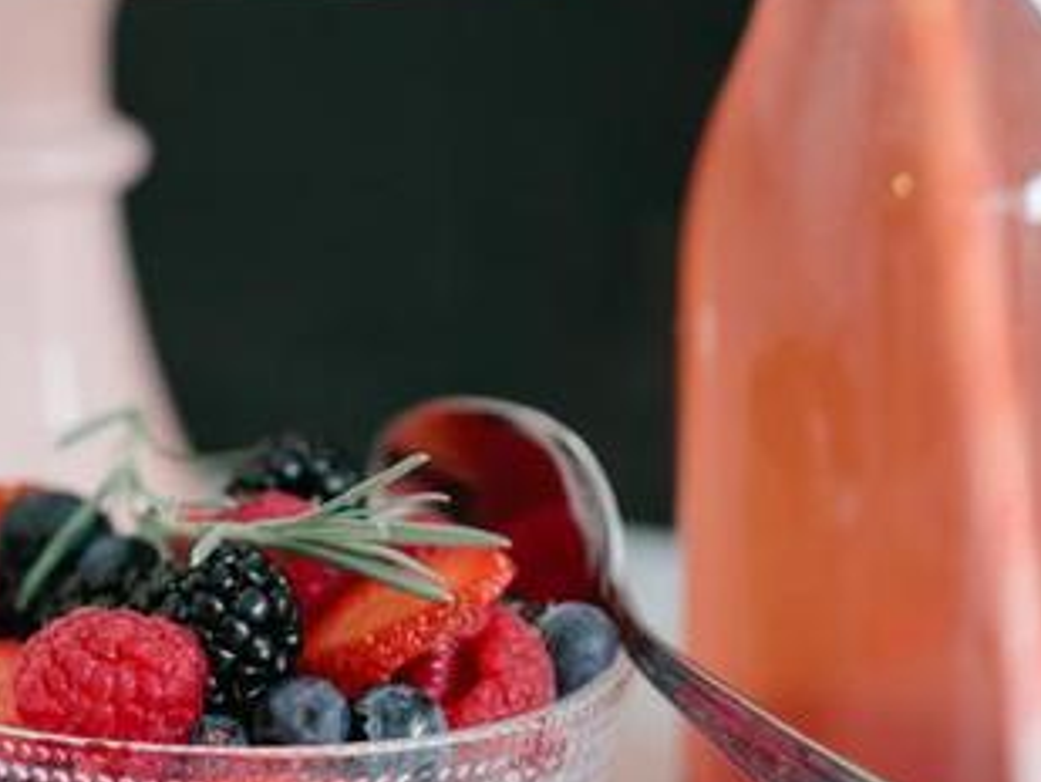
What is the Euclidean distance between the metal spoon located at x=763, y=746 and the bowl of fresh fruit located at x=213, y=770? Give it in meters.
approx. 0.074 m

Estimate depth: the pink striped straw located at x=975, y=261. Give it in meters.
approx. 0.675 m

Is it more than 0.4 m from the camera to the spot at pixel x=412, y=116? (Y/N)
Y

In this picture, how far from the camera is the metal spoon located at x=763, y=746? Give it in meters.
approx. 0.630 m

What distance is there between the rosemary sprig in bowl located at x=314, y=534 and the pink striped straw located at x=975, y=261? Give it in meters.
approx. 0.106 m

Please tell me the depth of the bowl of fresh fruit located at x=213, y=770 as seen from the camera. Give it in meters.
approx. 0.608 m

Find the depth of the rosemary sprig in bowl located at x=314, y=534. Give it in meters.
approx. 0.636 m

